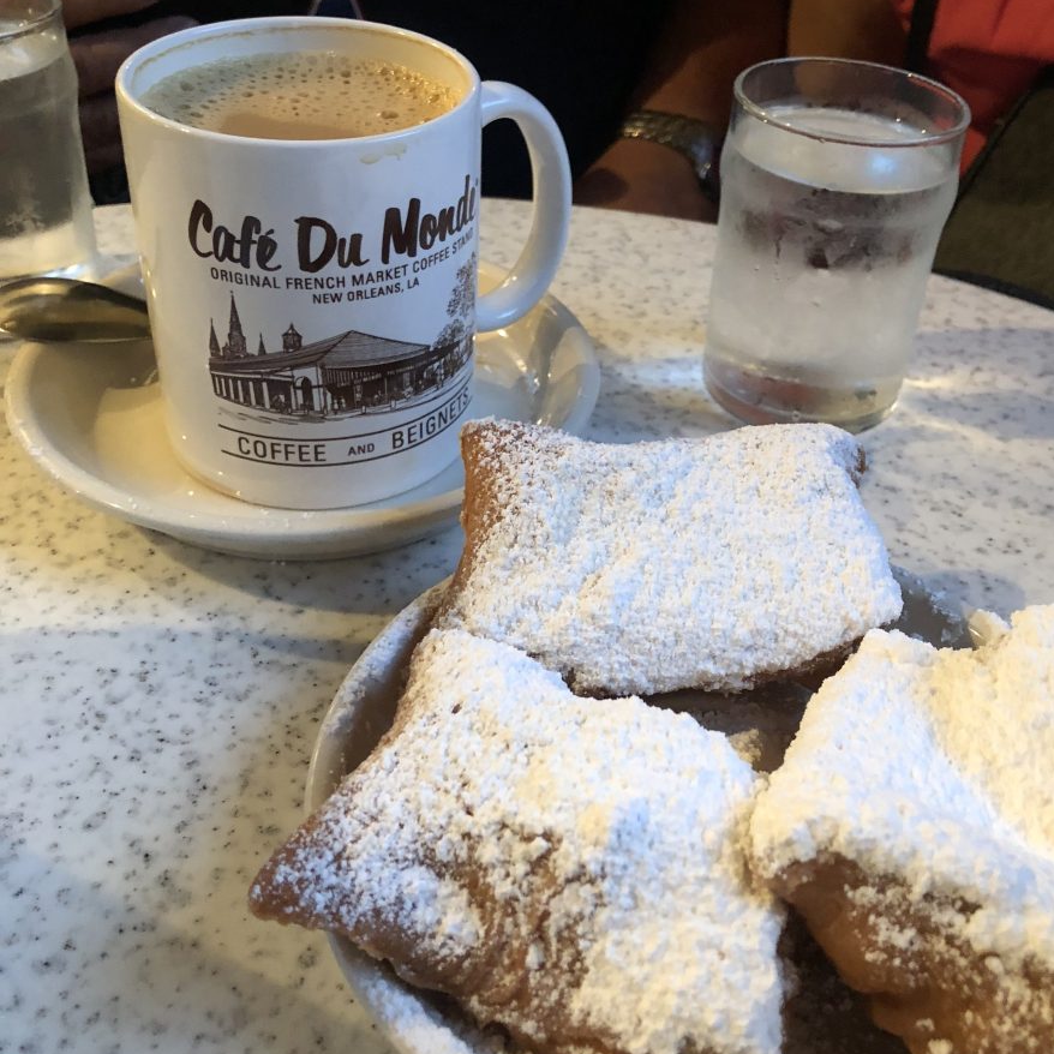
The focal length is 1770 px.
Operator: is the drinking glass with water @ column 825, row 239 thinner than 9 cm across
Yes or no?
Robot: Yes.
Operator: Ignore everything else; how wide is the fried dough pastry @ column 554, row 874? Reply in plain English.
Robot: The true width of the fried dough pastry @ column 554, row 874 is 8.0 cm.
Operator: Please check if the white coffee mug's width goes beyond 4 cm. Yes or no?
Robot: Yes.
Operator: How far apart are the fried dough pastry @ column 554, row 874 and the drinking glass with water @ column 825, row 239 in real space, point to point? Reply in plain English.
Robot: As the crow flies, the fried dough pastry @ column 554, row 874 to the drinking glass with water @ column 825, row 239 is 20.8 cm.
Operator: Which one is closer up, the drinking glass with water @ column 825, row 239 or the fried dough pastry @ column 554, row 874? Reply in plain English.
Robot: Looking at the drinking glass with water @ column 825, row 239 and the fried dough pastry @ column 554, row 874, what sits nearer the lens is the fried dough pastry.
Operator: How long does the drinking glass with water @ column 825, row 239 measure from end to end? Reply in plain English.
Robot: Along its longest axis, the drinking glass with water @ column 825, row 239 measures 9.2 cm.
